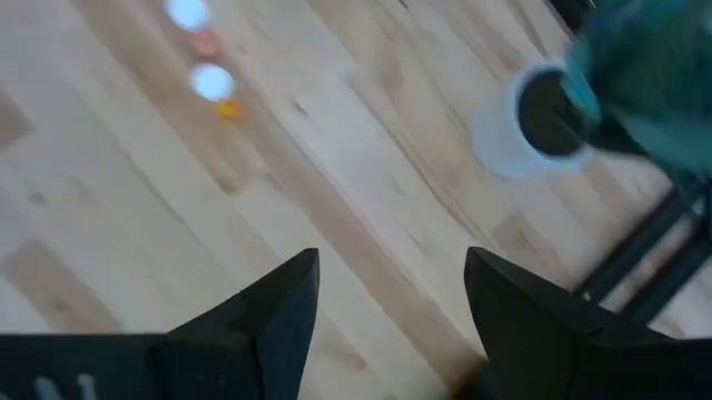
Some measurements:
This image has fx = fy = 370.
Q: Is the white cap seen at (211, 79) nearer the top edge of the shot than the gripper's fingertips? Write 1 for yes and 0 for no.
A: 1.
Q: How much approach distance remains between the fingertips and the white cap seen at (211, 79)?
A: 0.202 m along the approach axis.
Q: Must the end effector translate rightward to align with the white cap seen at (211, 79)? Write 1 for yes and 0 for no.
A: 0
